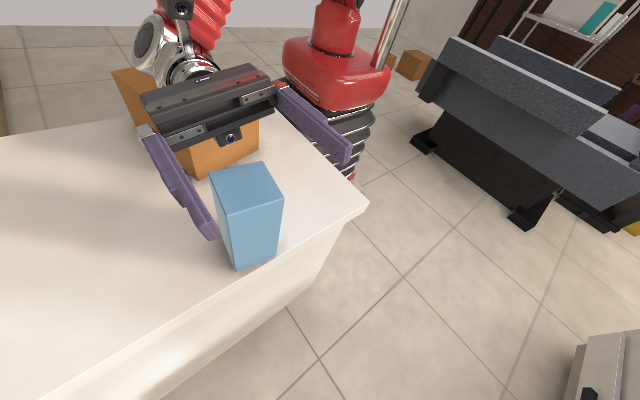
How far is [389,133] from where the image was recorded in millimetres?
2155

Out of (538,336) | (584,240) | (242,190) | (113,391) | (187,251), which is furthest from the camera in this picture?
(584,240)

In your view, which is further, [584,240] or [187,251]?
[584,240]

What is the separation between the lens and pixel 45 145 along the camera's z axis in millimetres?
437

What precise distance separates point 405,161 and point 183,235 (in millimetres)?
1851

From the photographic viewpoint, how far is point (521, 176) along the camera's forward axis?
1679 mm

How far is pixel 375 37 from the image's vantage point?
4.069 m

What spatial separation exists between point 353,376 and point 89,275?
97.4 cm

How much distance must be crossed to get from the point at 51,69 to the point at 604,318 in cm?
404.8

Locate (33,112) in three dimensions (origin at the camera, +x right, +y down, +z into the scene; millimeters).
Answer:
(-1765, -539, 1420)

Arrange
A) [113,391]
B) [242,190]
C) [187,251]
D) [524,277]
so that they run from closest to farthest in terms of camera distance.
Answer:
[242,190] → [187,251] → [113,391] → [524,277]

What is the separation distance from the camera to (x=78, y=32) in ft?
6.893

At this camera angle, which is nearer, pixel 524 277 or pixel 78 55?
pixel 524 277

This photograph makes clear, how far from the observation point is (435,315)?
1160 millimetres

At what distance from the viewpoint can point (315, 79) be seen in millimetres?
731

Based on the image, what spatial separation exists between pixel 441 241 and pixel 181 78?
1582mm

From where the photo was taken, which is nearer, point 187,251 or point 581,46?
point 187,251

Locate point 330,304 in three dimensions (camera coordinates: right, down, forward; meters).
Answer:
(0.049, 0.492, 1.086)

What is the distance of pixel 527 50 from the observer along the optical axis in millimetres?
1792

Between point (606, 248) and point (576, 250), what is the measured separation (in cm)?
34.1

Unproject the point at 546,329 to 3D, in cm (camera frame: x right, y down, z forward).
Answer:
(122.1, 69.8, 124.3)

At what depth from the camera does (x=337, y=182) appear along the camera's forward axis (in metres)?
0.541

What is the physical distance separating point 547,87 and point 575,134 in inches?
11.19
